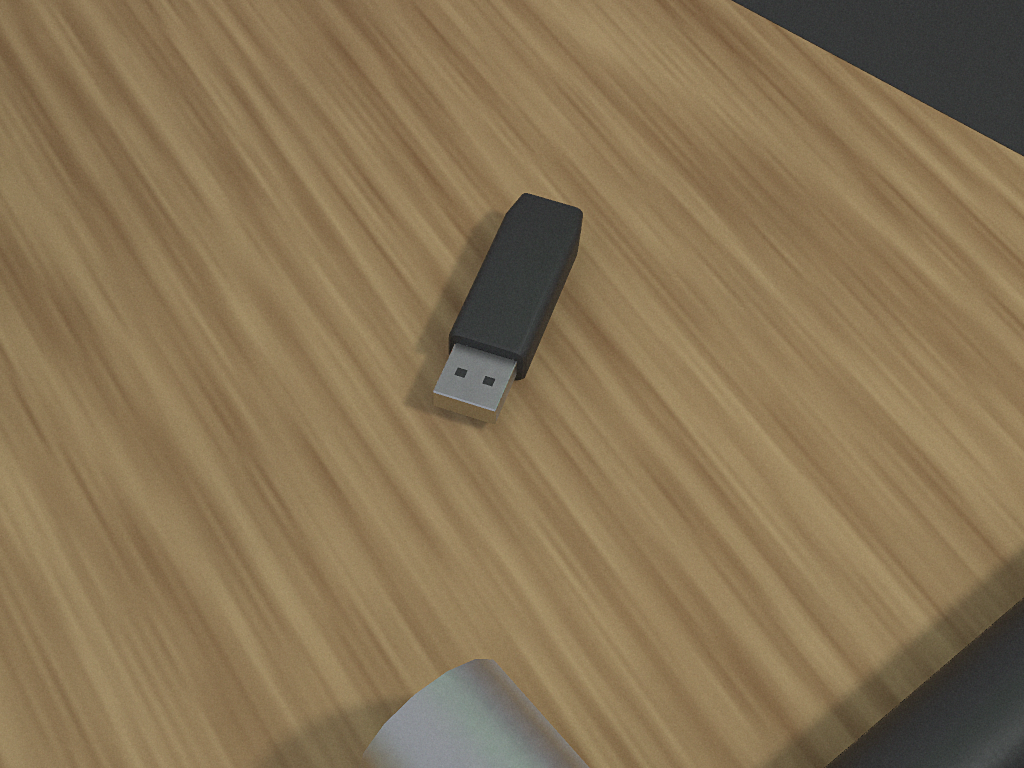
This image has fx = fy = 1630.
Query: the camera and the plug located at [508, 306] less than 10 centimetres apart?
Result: no
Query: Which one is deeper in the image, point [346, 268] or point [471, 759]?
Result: point [346, 268]
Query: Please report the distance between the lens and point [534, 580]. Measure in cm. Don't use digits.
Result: twenty-eight centimetres
